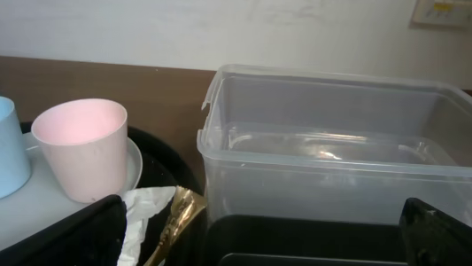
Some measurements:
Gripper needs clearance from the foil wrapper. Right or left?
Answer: right
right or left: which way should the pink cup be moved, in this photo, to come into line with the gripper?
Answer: right
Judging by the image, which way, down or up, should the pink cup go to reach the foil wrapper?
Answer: down
